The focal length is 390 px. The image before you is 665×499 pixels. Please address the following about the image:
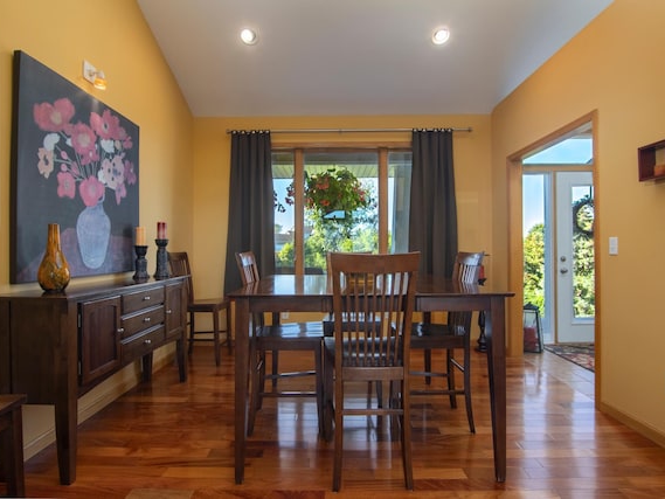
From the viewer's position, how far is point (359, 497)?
170cm

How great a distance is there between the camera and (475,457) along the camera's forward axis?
2041mm

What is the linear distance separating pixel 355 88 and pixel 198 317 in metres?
3.03

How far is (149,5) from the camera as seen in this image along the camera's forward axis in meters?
3.14

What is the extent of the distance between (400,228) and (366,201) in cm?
51

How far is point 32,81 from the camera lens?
6.23ft

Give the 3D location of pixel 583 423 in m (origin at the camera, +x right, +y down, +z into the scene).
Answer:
(1.54, 1.07, 2.45)

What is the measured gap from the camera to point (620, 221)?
2501mm

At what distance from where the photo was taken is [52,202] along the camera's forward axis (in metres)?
2.06

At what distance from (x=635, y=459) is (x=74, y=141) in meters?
3.50

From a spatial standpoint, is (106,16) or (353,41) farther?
(353,41)

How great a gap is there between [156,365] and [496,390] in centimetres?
286

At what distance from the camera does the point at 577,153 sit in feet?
15.0

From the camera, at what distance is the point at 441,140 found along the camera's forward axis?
4405 millimetres

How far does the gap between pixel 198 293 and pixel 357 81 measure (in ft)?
9.56

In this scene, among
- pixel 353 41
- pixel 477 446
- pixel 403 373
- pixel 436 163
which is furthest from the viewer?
pixel 436 163

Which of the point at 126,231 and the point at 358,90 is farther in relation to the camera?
the point at 358,90

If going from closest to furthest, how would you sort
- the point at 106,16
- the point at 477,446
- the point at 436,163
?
the point at 477,446 → the point at 106,16 → the point at 436,163

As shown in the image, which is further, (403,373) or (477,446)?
(477,446)

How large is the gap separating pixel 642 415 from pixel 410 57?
327cm

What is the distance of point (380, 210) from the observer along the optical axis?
14.9ft

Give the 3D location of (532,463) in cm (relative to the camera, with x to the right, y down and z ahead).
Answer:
(100, 107, 199)

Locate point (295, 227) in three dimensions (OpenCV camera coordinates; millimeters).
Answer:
(-441, -260, 4538)
